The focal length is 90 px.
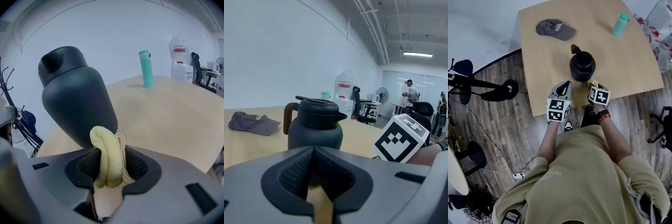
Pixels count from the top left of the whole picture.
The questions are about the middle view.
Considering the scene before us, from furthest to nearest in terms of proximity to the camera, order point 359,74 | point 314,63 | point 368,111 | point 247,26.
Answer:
1. point 359,74
2. point 368,111
3. point 314,63
4. point 247,26

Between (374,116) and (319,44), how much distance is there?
2184mm

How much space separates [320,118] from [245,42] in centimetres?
99.2

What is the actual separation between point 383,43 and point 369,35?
2.426ft

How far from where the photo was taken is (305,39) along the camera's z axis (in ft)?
3.03

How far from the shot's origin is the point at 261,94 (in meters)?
0.70

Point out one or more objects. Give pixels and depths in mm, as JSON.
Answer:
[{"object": "kettle", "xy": [315, 126], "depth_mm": 183}]

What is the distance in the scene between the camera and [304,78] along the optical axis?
1.10 m

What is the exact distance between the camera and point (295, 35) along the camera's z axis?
79.2 cm

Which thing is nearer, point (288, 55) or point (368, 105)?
point (288, 55)

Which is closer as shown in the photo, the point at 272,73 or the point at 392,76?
the point at 272,73

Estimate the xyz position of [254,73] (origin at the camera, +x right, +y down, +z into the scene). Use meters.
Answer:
(-0.739, -0.353, 0.584)

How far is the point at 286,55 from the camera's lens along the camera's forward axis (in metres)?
0.80

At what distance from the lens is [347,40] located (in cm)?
172.2

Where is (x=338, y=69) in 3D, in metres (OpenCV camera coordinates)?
(0.064, -0.828, 1.674)

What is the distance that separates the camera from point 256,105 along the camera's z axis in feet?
2.24

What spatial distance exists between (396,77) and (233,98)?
5.98 metres

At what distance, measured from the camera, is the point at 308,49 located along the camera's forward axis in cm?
101.3
